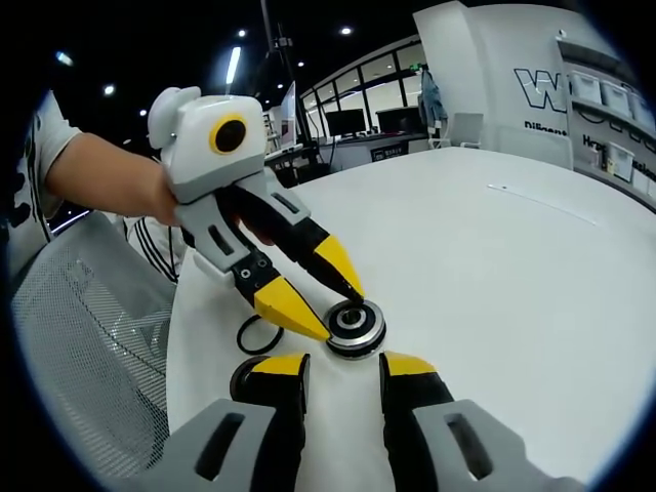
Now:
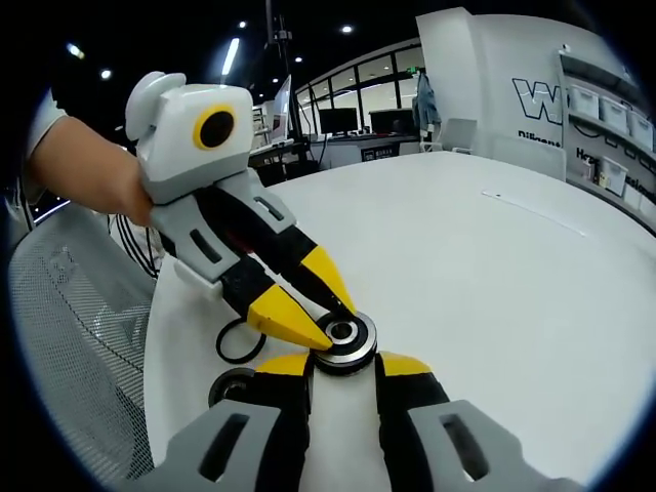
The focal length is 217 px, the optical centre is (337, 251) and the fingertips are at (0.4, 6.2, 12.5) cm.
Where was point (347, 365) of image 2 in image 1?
[356, 348]
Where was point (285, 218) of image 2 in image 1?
[300, 211]
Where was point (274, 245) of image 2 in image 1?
[290, 236]
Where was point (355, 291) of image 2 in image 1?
[364, 278]
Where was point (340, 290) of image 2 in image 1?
[351, 275]
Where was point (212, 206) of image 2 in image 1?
[230, 204]
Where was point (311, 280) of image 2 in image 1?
[323, 266]
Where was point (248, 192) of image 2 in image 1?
[265, 189]
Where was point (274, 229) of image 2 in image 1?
[290, 221]
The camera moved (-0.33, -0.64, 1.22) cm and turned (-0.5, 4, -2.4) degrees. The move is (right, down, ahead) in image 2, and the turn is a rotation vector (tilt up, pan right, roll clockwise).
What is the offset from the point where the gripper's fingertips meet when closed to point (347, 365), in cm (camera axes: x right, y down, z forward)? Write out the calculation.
In image 1: (356, 348)
Lens distortion: too large to triangulate
Estimated depth: about 11.1 cm
Right of the camera: about 0.6 cm
Down from the camera: about 6.4 cm
From the fingertips = (right, down, depth) - fingertips = (0.6, 6.4, 11.1) - (0.4, 6.2, 12.5) = (0.2, 0.2, -1.4) cm
If I closed now, would that point be between the fingertips? yes
